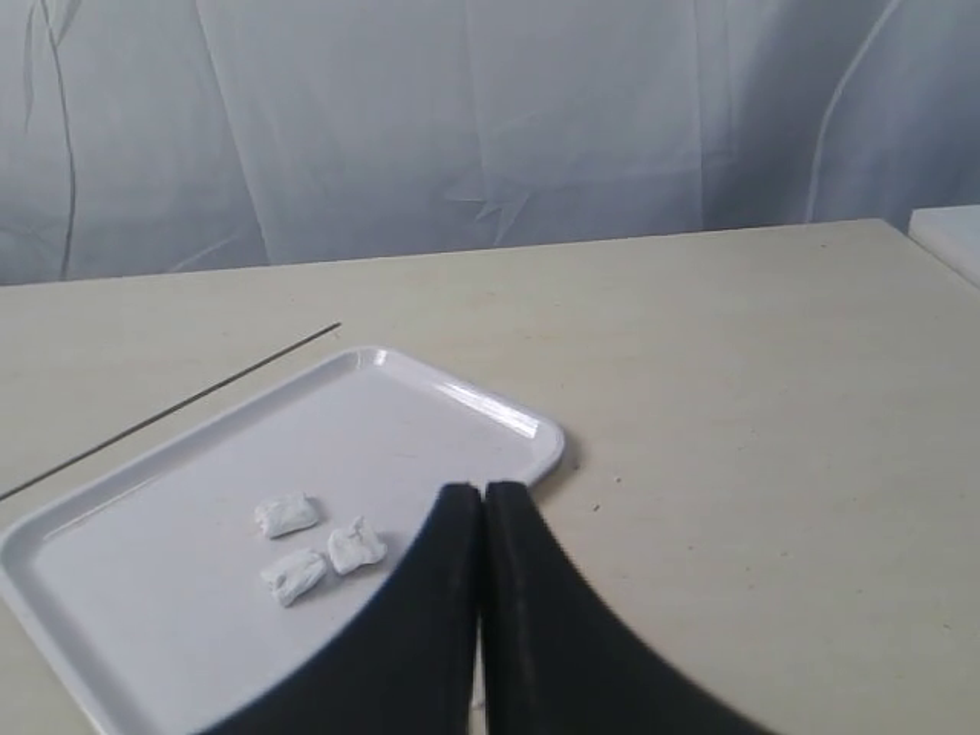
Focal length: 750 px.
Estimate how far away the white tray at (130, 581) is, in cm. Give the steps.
Real size ≈ 25.7 cm
Opposite edges: (50, 662), (492, 397)
Apparent size = √((492 - 50)² + (662 - 397)²) = 515 px
Distance from the camera = focal length · real size / apparent size = 750 · 25.7 / 515 = 37.4 cm
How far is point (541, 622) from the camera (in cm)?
7.8
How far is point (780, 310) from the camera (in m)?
0.552
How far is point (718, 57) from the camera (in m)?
0.704
